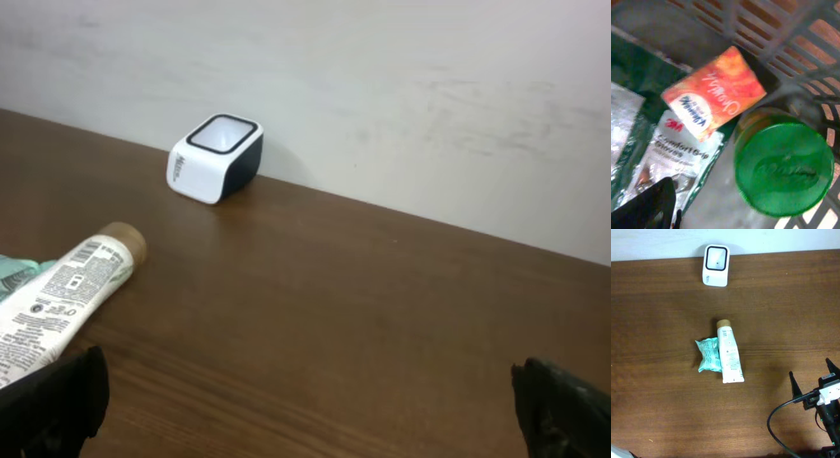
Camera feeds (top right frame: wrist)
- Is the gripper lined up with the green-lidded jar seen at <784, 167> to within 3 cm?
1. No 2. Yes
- 2
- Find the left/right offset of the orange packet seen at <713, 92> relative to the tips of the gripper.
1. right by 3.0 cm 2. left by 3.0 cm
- 2
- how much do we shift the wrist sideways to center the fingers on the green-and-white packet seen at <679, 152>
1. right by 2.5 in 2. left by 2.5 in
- 2
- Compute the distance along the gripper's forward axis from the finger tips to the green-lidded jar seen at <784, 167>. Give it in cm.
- 2.3 cm
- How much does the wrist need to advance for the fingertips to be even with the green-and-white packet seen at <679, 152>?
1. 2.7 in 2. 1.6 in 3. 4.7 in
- 1
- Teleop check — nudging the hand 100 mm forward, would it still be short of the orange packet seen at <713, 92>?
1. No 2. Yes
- 1
